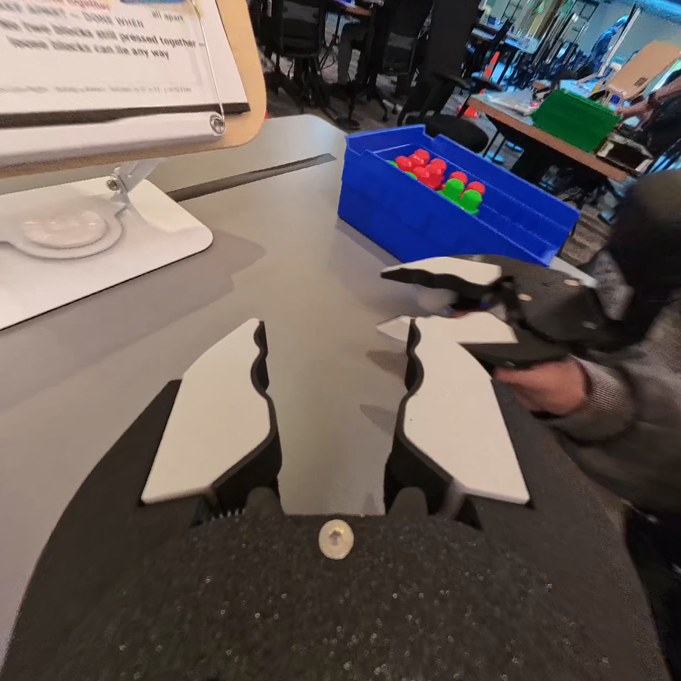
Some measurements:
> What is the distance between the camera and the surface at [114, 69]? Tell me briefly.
The depth is 0.179 m.
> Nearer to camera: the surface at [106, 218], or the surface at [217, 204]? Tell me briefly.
Should be the surface at [106, 218].
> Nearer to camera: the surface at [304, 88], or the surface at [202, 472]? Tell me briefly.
the surface at [202, 472]
